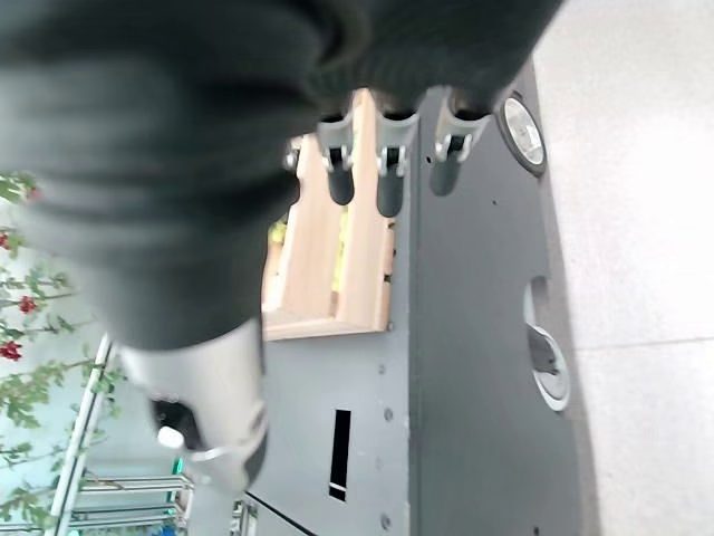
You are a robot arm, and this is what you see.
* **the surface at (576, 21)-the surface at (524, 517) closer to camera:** The surface at (524, 517).
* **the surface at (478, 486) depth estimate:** 14.6 in.
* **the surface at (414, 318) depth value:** 15.1 in.
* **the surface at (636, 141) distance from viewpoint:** 23.0 in.
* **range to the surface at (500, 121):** 25.1 in.
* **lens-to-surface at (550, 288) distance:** 23.7 in.
